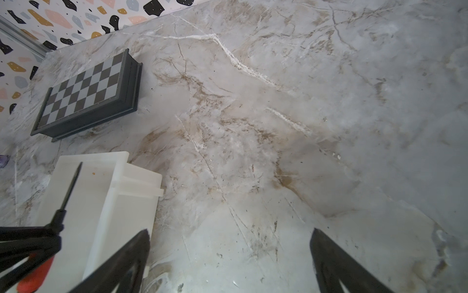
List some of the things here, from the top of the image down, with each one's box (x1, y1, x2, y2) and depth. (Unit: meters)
1. checkered chess box: [31, 49, 142, 140]; 0.332 m
2. white plastic bin: [35, 151, 164, 293]; 0.167 m

